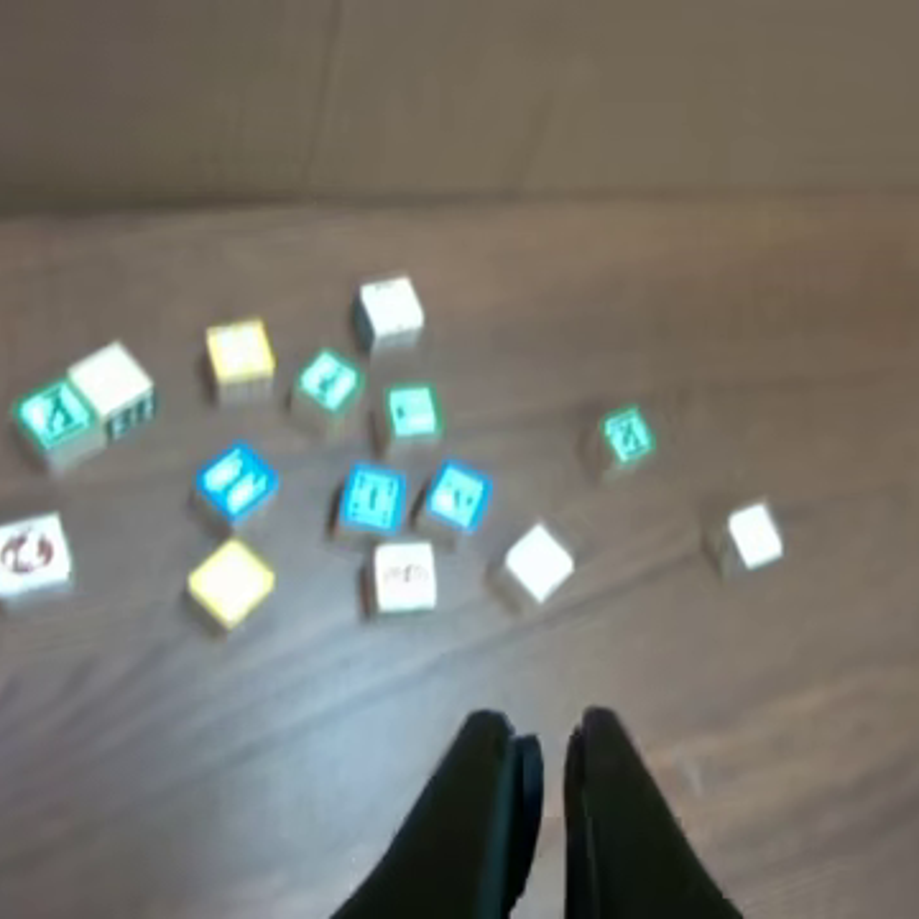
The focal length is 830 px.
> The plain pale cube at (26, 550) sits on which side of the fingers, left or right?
From what I can see, left.
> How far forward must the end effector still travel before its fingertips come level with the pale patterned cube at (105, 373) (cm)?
32.0 cm more.
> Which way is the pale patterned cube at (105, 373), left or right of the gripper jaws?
Pretty sure it's left.
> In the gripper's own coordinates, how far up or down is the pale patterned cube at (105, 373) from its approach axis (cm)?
Go 7.0 cm down.
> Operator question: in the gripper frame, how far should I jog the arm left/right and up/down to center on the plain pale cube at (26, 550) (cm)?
It's 22.3 cm left and 12.7 cm down.
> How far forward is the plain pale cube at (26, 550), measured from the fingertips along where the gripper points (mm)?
About 246 mm, forward only.
